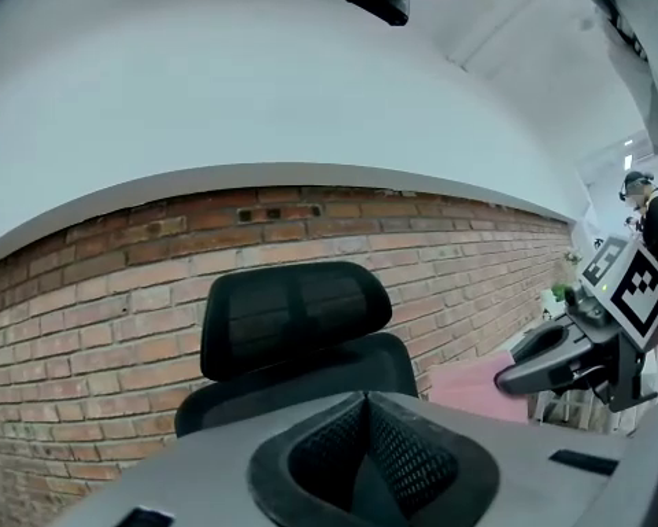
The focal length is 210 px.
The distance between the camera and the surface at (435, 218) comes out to 96.8 cm.
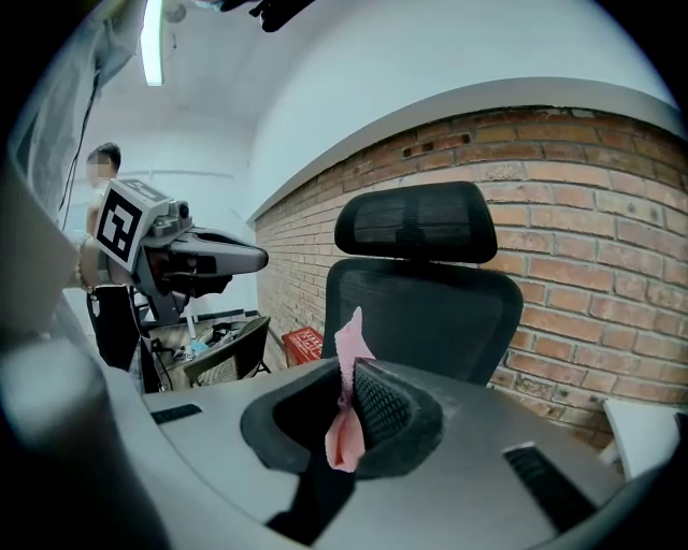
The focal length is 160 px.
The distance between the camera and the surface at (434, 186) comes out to 34.0 cm.
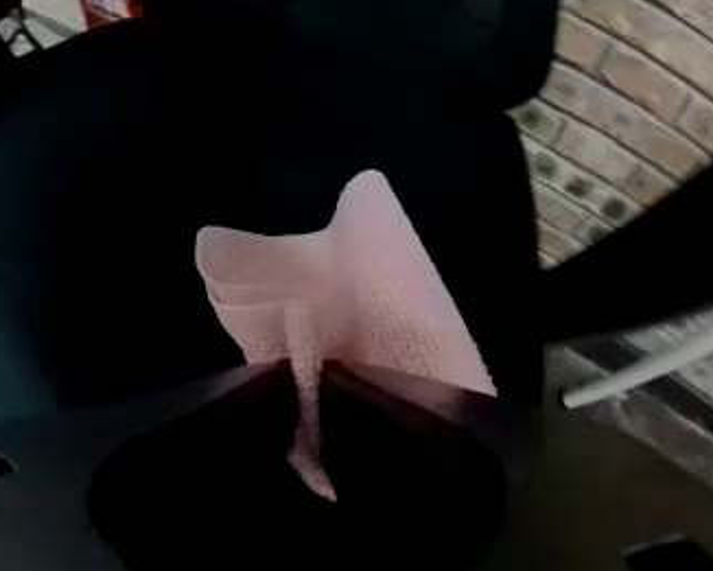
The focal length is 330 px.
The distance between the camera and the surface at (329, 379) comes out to 11.1 cm.
